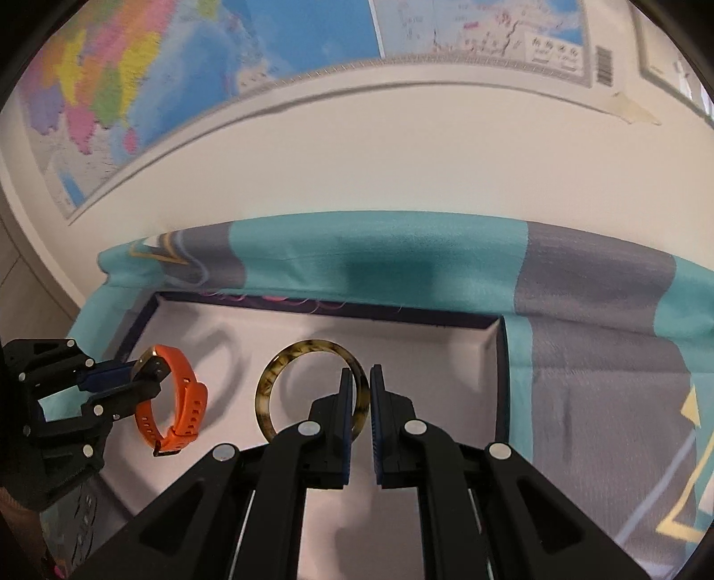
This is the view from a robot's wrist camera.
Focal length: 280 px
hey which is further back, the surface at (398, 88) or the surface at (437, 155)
the surface at (437, 155)
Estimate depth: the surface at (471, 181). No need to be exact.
16 cm
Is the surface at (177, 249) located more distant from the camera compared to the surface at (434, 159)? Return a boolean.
true
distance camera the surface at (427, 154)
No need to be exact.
16 cm
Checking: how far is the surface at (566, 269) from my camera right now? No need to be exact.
16 cm
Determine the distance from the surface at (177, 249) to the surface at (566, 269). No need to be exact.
39 cm
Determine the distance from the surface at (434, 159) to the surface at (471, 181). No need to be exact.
3 cm
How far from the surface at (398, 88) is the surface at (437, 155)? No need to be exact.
5 cm
